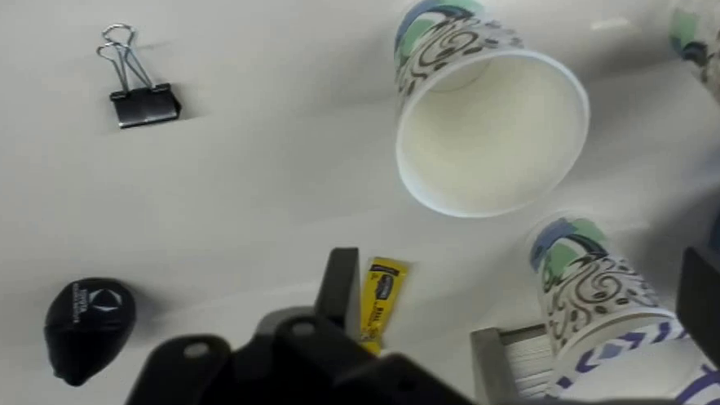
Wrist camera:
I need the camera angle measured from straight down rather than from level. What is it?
39 deg
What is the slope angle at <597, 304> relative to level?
68 deg
